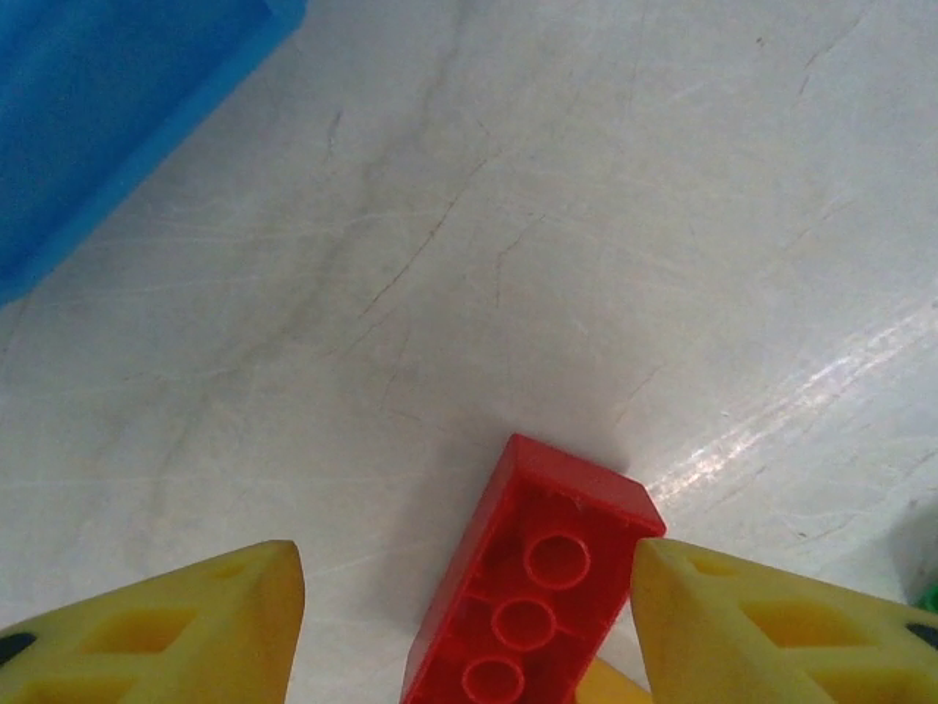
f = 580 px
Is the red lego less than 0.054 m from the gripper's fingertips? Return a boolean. true
